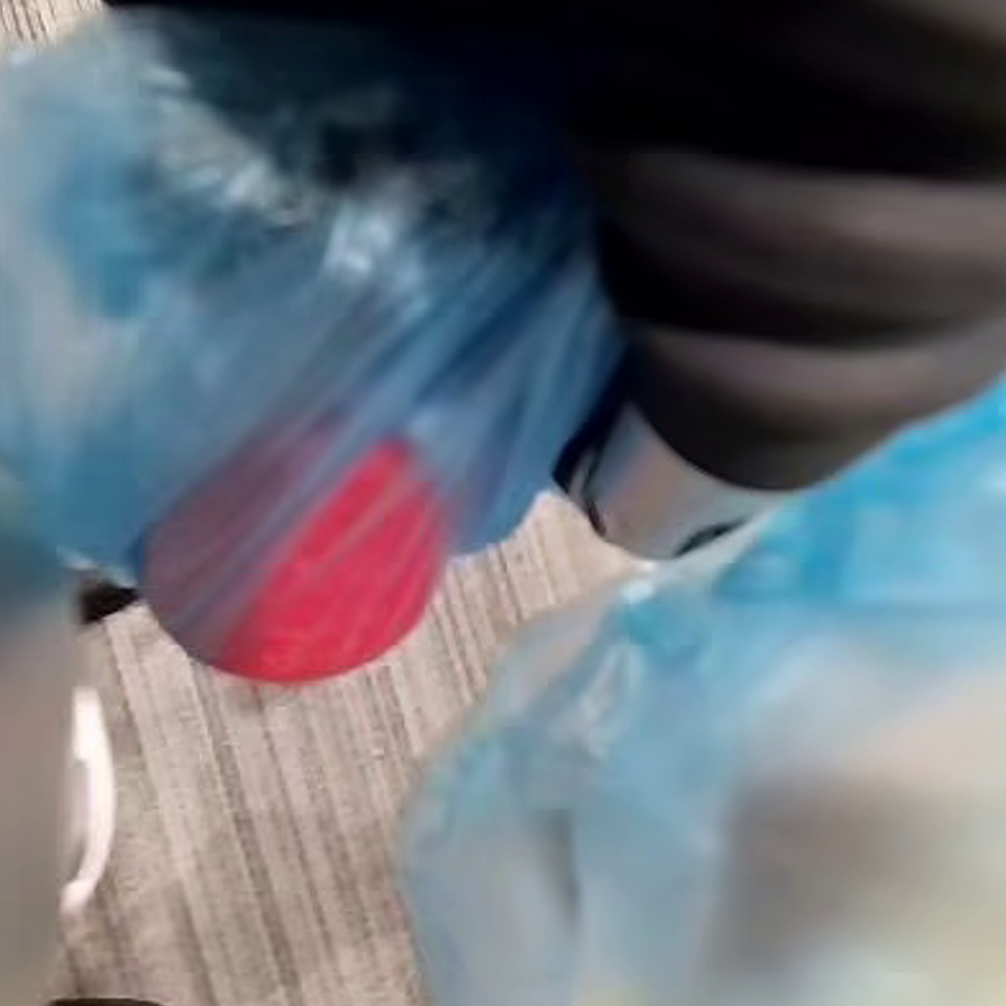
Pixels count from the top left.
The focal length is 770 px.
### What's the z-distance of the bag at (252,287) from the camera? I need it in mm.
65 millimeters

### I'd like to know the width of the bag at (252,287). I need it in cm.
6.2 centimeters

